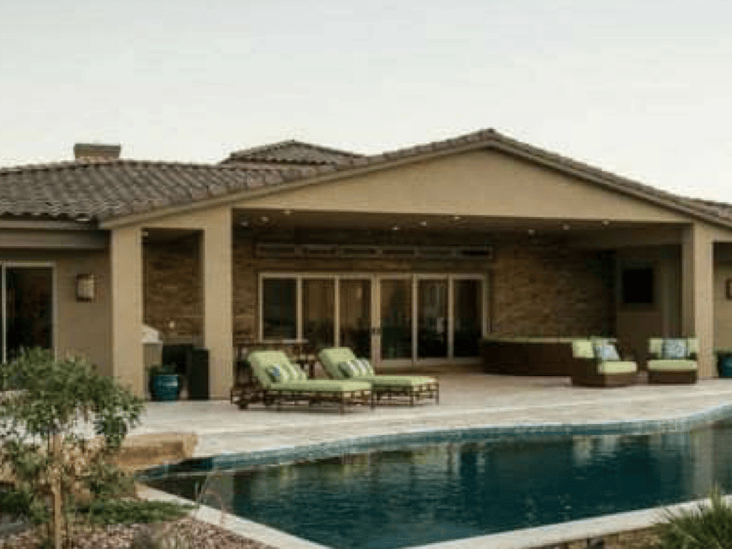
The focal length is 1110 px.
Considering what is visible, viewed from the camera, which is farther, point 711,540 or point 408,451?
point 408,451

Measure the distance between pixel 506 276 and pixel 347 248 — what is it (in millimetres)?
3952

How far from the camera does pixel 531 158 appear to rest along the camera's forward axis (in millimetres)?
20631

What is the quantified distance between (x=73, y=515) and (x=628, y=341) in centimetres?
1965

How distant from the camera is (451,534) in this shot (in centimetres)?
872

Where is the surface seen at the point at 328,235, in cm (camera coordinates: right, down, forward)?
(-78, -82, 2415)

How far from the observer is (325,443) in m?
13.3

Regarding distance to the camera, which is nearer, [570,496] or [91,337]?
[570,496]

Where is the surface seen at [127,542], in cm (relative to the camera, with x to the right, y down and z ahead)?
(-156, 177, 743)

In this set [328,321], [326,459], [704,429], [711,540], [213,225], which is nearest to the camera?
[711,540]

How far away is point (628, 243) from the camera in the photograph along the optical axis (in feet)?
80.5

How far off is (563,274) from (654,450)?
13.0 m

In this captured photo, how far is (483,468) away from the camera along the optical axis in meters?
12.3

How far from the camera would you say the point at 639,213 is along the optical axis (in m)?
21.6

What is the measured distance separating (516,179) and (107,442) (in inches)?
545

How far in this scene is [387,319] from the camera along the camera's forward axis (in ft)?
81.3

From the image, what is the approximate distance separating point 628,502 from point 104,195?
504 inches

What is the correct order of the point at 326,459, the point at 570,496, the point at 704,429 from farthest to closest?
the point at 704,429
the point at 326,459
the point at 570,496

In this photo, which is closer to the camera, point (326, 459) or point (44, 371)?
point (44, 371)

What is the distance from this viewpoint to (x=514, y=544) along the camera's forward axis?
7.16 meters

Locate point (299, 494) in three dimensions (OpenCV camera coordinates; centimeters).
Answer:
(-63, 211, 1069)

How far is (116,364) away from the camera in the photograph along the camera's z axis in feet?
59.5

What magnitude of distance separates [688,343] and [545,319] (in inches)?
197
